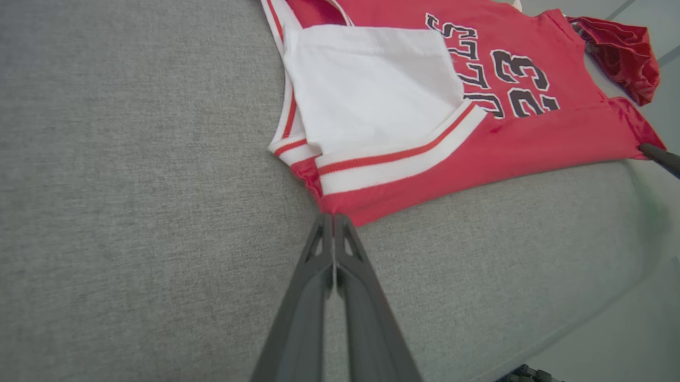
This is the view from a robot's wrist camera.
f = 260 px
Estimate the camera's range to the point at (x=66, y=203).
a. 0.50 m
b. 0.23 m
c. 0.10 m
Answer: c
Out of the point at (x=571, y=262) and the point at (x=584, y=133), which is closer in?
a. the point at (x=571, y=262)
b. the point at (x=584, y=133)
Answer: a
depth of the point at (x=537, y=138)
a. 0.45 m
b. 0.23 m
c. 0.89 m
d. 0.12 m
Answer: b
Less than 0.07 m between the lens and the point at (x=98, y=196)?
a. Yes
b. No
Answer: b
